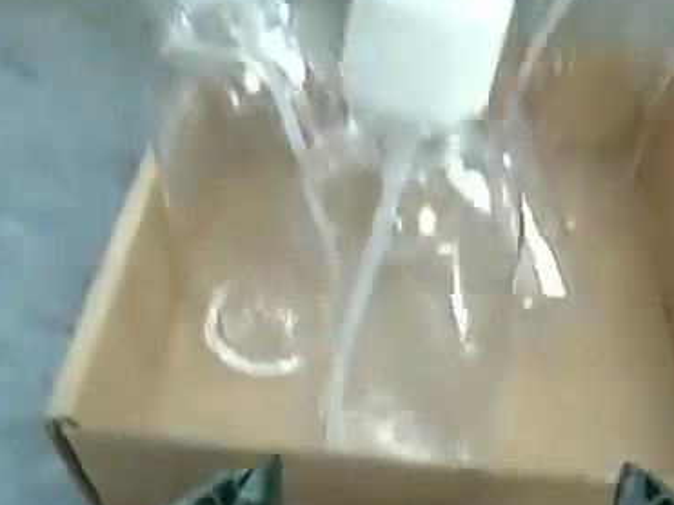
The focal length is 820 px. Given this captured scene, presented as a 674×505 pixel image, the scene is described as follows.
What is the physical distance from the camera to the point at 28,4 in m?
0.37

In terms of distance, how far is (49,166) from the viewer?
0.942ft

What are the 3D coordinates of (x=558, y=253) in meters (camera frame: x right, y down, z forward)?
(0.068, 0.000, 0.250)

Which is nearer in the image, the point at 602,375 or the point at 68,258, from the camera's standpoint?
the point at 602,375

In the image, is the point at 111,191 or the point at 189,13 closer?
the point at 189,13

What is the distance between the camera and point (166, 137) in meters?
0.23

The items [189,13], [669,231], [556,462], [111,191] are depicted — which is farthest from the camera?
[111,191]

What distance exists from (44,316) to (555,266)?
151 millimetres

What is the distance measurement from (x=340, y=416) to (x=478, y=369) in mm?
40

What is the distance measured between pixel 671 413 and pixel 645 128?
0.10 meters

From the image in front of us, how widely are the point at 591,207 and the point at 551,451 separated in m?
0.09

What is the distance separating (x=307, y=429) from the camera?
8.16 inches

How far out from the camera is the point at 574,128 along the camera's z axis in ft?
0.92

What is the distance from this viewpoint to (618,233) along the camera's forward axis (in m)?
0.26

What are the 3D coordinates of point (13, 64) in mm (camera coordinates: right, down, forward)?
(-126, -73, 333)

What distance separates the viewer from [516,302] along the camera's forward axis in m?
0.24

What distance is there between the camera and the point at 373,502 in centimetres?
18.1

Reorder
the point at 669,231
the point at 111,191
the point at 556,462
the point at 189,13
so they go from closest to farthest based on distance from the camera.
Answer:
the point at 189,13 → the point at 556,462 → the point at 669,231 → the point at 111,191

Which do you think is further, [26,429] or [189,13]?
[26,429]

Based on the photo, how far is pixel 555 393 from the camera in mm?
213

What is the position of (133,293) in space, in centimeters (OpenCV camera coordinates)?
(-5.0, 1.0, 20.4)

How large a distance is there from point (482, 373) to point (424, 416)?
0.02m

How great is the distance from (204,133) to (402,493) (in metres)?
0.13
